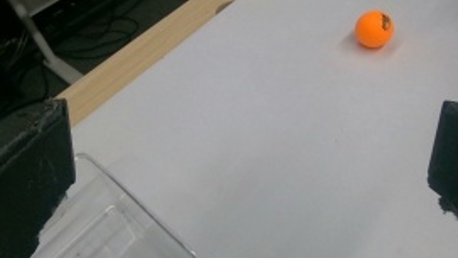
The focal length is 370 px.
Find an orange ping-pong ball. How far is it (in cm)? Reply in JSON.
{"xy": [374, 24], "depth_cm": 39.2}
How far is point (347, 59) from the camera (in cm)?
41.2
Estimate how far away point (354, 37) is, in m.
0.438
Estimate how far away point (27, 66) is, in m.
1.711
